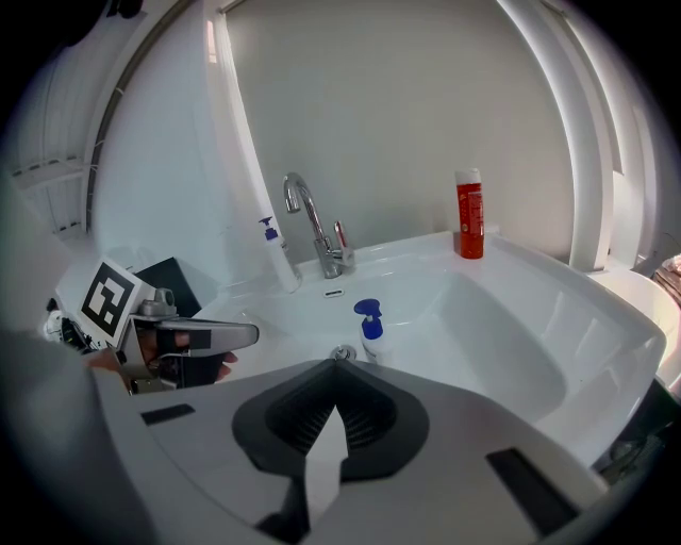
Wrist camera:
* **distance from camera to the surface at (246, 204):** 488mm
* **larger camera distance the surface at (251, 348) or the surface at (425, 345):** the surface at (251, 348)
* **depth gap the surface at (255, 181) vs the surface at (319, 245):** 115mm
